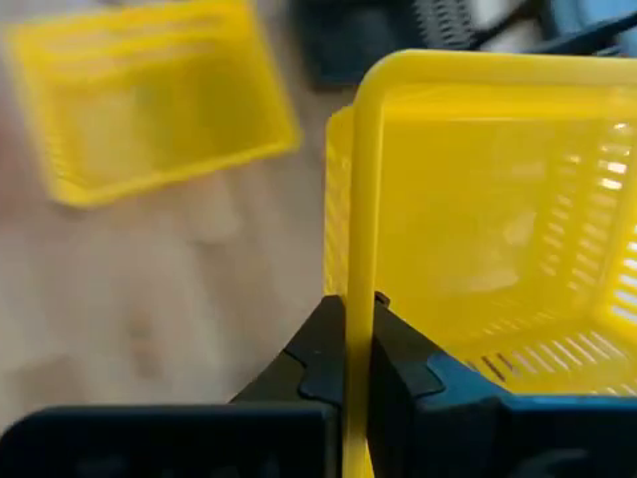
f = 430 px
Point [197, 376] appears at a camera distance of 0.31 m.
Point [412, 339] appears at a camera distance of 0.08 m.
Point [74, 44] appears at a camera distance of 0.28 m.
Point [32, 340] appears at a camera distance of 0.28 m.
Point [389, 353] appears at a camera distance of 0.07 m.
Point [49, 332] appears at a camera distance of 0.28 m.
